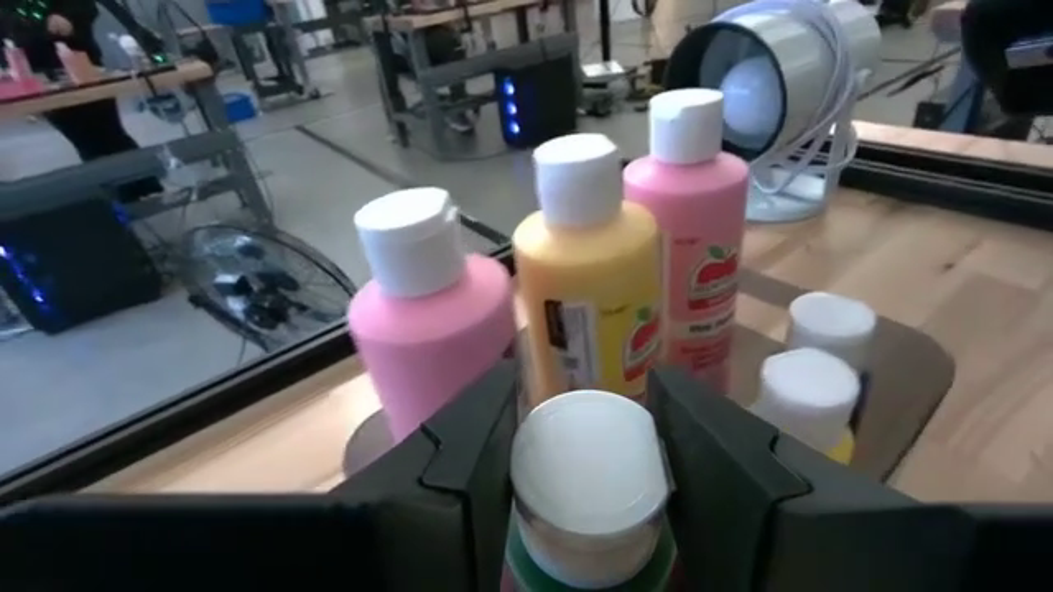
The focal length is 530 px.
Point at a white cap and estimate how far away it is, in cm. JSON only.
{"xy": [407, 222], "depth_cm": 13.4}
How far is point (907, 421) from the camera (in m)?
0.183
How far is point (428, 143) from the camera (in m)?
3.706
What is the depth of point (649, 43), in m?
4.570
